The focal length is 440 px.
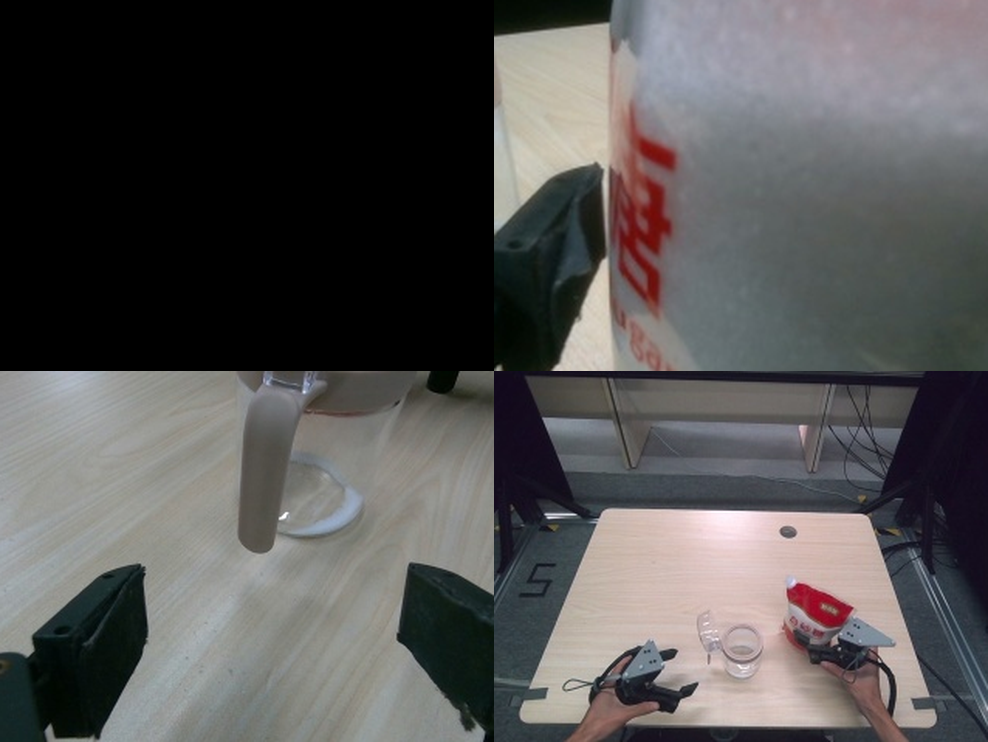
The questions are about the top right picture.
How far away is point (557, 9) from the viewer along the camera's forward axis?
620 millimetres

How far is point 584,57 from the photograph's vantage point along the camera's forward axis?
1.603 ft

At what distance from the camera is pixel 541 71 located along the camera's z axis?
436mm

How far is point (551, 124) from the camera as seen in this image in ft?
1.076

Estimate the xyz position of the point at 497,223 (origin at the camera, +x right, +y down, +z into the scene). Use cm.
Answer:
(-9.0, 1.4, 15.6)

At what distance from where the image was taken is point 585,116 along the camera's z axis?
344 millimetres

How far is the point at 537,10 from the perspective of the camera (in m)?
0.603

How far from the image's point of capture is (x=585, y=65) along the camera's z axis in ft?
1.519

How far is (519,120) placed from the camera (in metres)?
0.332

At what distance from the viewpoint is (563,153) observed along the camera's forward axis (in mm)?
289
